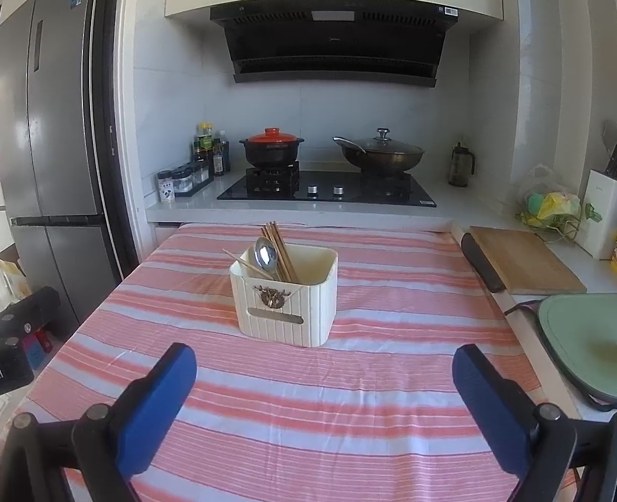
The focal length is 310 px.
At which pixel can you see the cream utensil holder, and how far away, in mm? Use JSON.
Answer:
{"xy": [285, 295], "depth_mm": 466}

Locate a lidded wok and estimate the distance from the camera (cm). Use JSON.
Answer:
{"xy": [382, 155], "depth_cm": 100.6}

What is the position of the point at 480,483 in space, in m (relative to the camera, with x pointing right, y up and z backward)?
(0.205, -0.284, -0.257)

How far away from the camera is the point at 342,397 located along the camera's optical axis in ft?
1.35

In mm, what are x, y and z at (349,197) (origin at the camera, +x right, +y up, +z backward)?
(141, 183, -1054)

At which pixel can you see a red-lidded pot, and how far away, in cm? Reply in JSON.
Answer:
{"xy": [273, 147], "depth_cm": 110.0}

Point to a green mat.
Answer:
[598, 348]

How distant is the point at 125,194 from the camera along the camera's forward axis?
90.3 centimetres

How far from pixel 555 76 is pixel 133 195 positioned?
4.920 feet

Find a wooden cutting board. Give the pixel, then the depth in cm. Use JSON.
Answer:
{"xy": [525, 264], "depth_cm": 58.2}

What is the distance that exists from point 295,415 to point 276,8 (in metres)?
1.16

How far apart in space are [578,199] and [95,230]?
163.9 centimetres

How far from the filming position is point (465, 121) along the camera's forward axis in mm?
1241

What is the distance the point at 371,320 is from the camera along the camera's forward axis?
55.8 centimetres

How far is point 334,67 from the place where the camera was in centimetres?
114.9

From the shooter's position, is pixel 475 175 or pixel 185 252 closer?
pixel 185 252

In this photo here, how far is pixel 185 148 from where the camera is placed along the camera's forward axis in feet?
4.05

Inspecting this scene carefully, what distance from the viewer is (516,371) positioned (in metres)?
0.41

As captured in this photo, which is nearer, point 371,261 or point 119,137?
point 371,261

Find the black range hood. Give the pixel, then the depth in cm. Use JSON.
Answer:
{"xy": [334, 45], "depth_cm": 105.1}

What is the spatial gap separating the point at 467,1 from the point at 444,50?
40.2cm

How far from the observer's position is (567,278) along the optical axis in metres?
0.52

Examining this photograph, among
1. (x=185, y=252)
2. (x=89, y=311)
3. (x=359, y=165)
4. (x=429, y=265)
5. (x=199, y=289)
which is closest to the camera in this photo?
(x=199, y=289)
